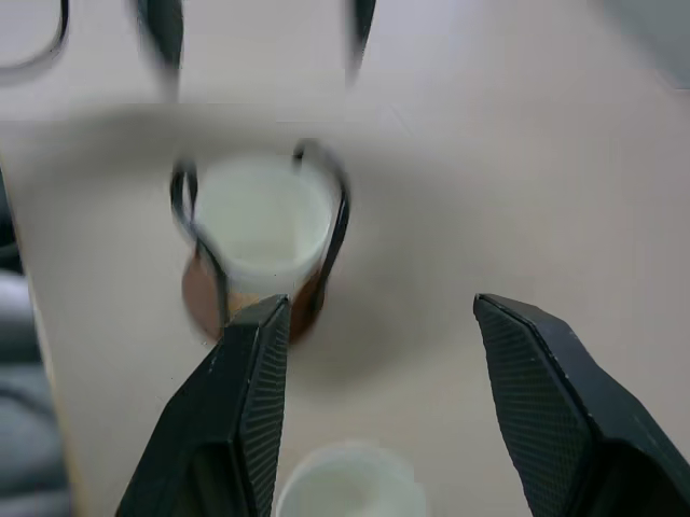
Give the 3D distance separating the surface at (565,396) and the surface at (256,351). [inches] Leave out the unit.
1.9

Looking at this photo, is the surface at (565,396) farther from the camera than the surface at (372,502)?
no

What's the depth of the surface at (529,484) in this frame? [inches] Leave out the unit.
2.9

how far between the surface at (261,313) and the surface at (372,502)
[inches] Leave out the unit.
7.5

